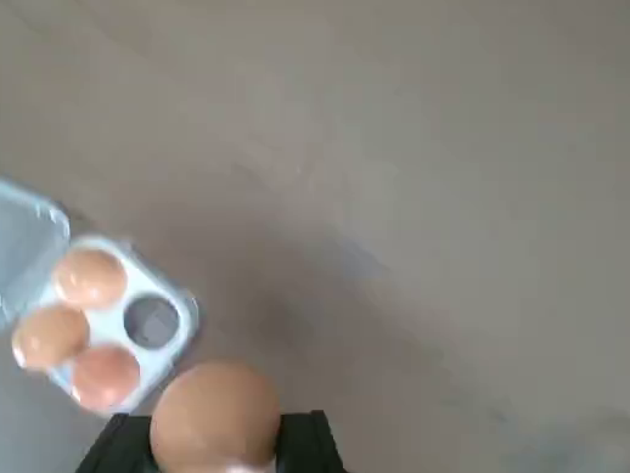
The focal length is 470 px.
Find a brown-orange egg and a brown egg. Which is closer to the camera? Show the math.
Brown-orange egg: pixel (52, 333), depth ≈ 31.2 cm
Brown egg: pixel (217, 417), depth ≈ 12.4 cm
Compare the depths: 12.4 < 31.2
Closer: brown egg
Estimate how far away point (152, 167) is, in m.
0.337
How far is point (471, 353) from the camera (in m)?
0.323
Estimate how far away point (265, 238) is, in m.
0.333
